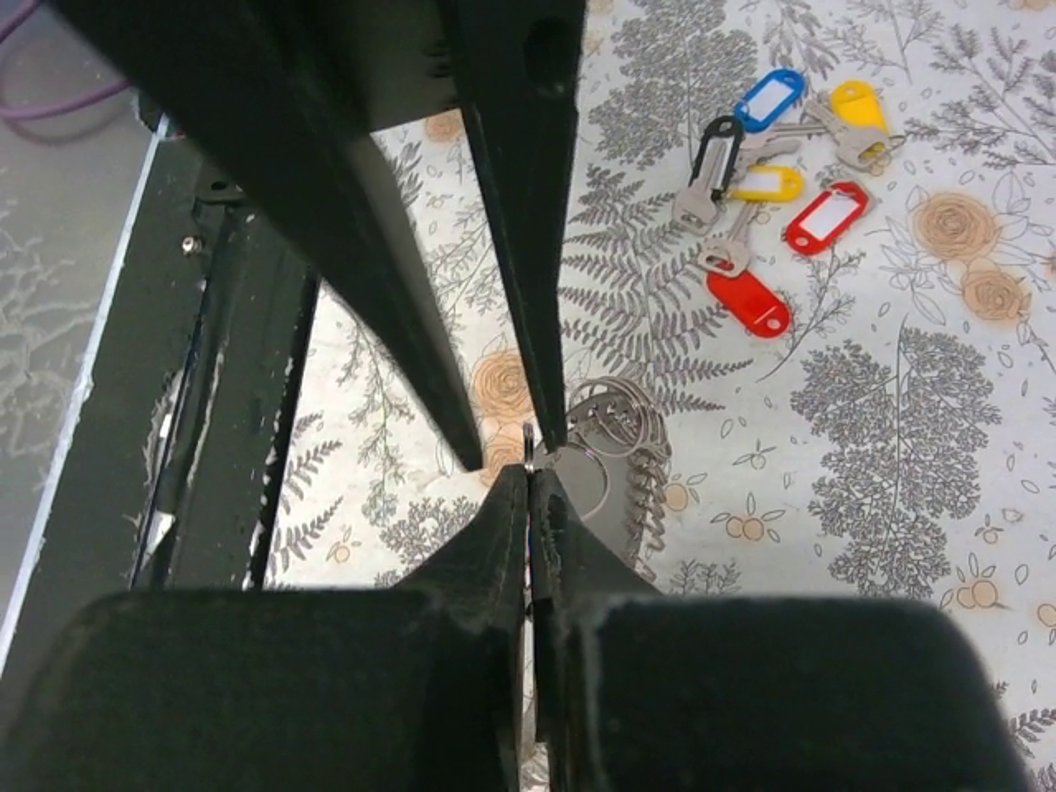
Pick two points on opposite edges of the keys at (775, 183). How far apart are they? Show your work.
Physical span ≈ 3.5 cm
Edges: (735, 183), (802, 183)
Span in the image = 802 - 735 = 67 px
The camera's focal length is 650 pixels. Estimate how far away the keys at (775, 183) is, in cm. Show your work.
Depth = focal length * physical span / span in the image = 650 * 3.5 / 67 = 34.0 cm
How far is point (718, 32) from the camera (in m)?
0.381
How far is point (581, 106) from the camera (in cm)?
37.7
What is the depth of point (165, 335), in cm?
36.2
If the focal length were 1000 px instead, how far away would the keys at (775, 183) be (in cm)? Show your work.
Depth = focal length * physical span / span in the image = 1000 * 3.5 / 67 = 52.2 cm
